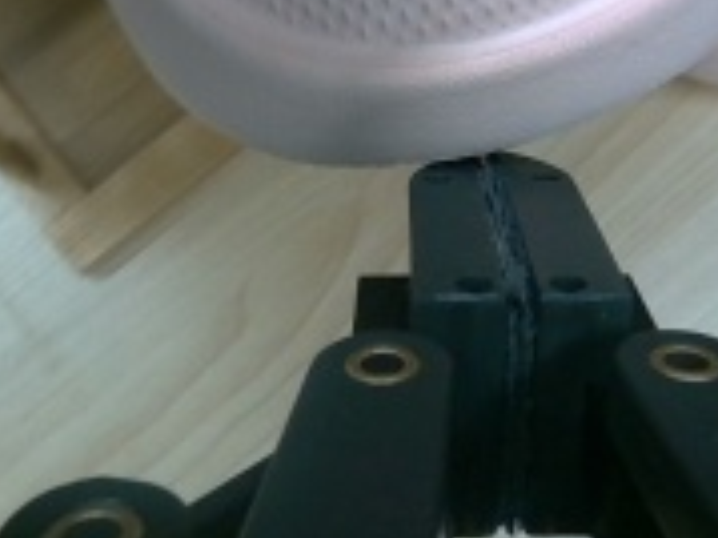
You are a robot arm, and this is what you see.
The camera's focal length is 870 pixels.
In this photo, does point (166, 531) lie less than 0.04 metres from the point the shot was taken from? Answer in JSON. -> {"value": false}
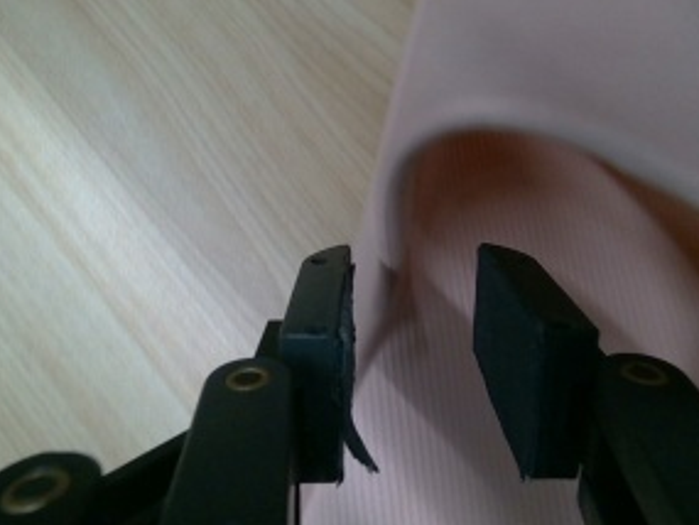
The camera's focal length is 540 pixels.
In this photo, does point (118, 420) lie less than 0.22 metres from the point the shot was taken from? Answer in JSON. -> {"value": true}
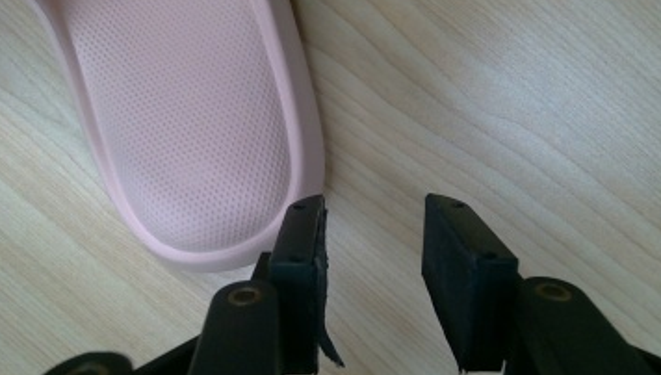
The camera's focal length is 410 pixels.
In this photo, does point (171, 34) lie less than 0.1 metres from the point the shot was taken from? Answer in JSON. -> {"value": false}
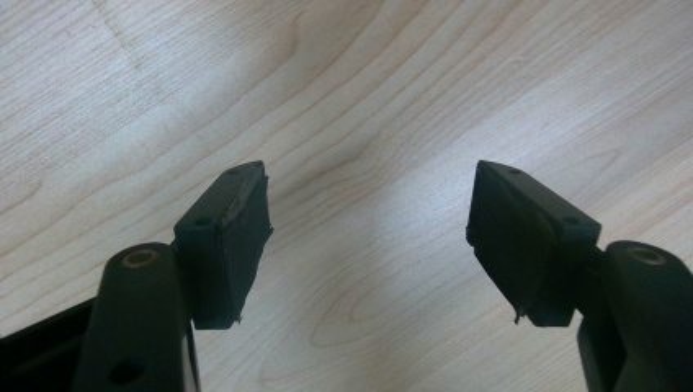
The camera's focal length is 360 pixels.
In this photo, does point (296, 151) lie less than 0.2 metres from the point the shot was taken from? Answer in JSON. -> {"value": true}
